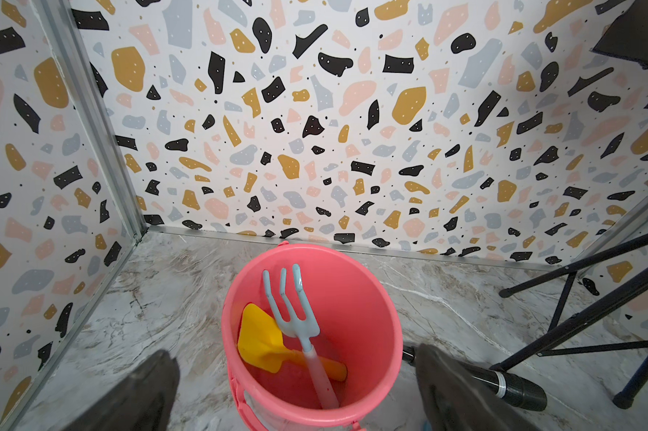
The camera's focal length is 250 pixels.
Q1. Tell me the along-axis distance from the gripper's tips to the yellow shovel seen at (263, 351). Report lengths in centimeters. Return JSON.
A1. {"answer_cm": 16.2}

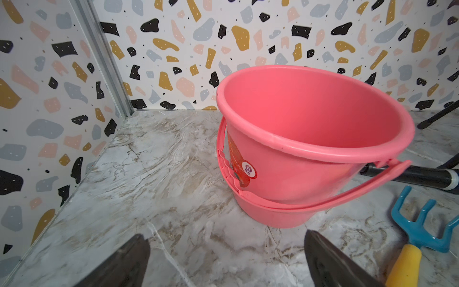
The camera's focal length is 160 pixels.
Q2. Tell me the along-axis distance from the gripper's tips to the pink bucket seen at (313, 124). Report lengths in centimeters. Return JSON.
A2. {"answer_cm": 21.1}

